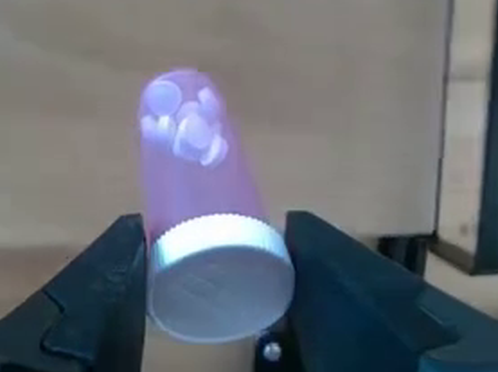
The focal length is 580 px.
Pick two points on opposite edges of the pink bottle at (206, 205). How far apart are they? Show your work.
Physical size ~ 2.2 cm
Edges: (144, 209), (261, 203)
Size in the image = sqrt((261 - 144)**2 + (209 - 203)**2) = 117 px
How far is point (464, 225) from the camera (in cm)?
18.5
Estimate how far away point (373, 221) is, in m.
0.191
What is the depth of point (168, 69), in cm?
17.6
